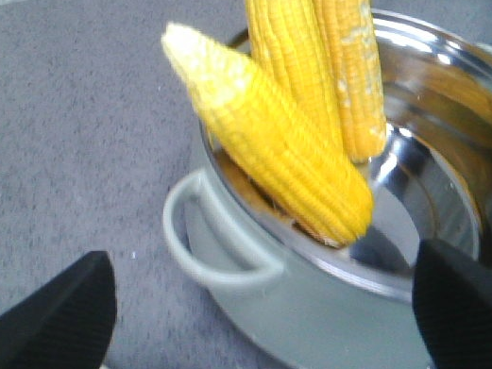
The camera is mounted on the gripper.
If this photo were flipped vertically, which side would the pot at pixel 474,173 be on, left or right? right
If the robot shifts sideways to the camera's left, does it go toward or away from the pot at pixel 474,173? away from
